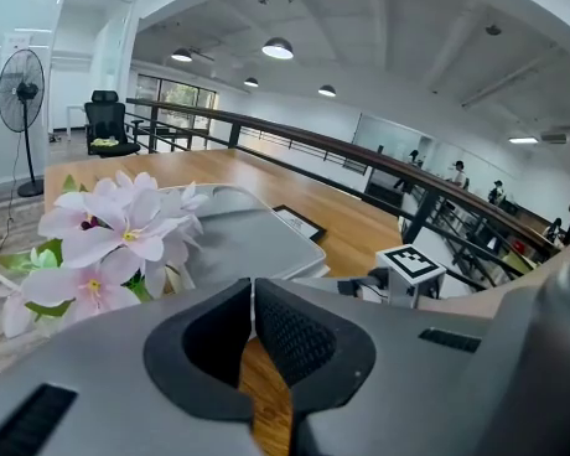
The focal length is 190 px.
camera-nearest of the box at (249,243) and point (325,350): point (325,350)
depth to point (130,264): 87 mm
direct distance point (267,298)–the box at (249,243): 169 mm
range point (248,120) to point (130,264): 1286 mm
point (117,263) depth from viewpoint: 82 mm
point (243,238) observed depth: 269 mm
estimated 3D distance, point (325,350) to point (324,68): 6368 mm
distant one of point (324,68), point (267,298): point (324,68)
